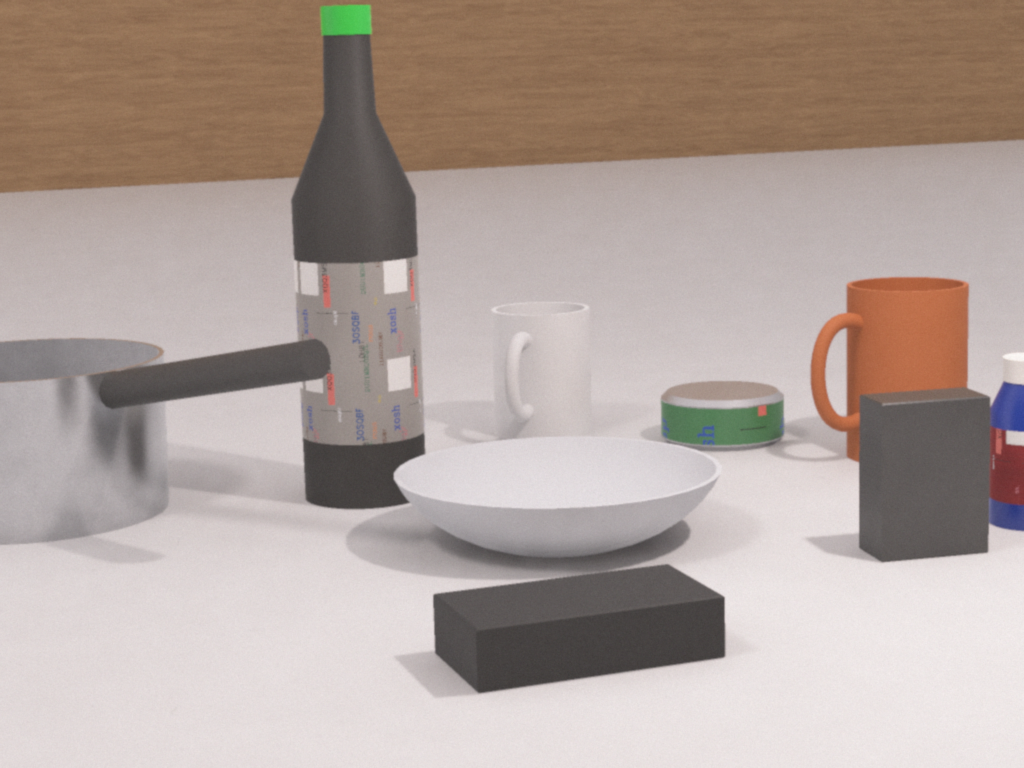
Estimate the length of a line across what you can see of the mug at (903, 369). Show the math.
Real span ≈ 10.4 cm
Opposite edges: (810, 369), (967, 369)
Apparent span = 967 - 810 = 157 px
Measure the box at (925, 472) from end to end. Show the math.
Real span ≈ 8.9 cm
Opposite edges: (925, 390), (925, 558)
Apparent span = 558 - 390 = 168 px
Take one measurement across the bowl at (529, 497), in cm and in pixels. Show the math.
Real span ≈ 16.2 cm
Opposite edges: (405, 497), (705, 497)
Apparent span = 705 - 405 = 300 px
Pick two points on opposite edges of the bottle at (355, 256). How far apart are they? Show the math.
Real span ≈ 7.4 cm
Opposite edges: (294, 259), (417, 254)
Apparent span = √((417 - 294)² + (259 - 254)²) = 123 px
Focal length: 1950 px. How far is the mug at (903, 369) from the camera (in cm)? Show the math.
Depth = focal length · real span / apparent span = 1950 · 10.4 / 157 = 129.2 cm
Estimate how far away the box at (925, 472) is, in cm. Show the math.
Depth = focal length · real span / apparent span = 1950 · 8.9 / 168 = 103.3 cm
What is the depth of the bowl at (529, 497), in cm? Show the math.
Depth = focal length · real span / apparent span = 1950 · 16.2 / 300 = 105.3 cm
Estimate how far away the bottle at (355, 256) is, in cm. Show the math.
Depth = focal length · real span / apparent span = 1950 · 7.4 / 123 = 117.3 cm
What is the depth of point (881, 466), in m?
1.023
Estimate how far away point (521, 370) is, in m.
1.363
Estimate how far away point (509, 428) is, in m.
1.376
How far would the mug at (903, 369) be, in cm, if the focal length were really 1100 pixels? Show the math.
Depth = focal length · real span / apparent span = 1100 · 10.4 / 157 = 72.9 cm
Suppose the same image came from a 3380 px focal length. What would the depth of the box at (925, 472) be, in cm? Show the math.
Depth = focal length · real span / apparent span = 3380 · 8.9 / 168 = 179.1 cm
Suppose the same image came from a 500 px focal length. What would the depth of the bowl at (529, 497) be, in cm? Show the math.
Depth = focal length · real span / apparent span = 500 · 16.2 / 300 = 27.0 cm
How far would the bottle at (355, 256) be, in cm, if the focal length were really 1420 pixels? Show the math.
Depth = focal length · real span / apparent span = 1420 · 7.4 / 123 = 85.4 cm
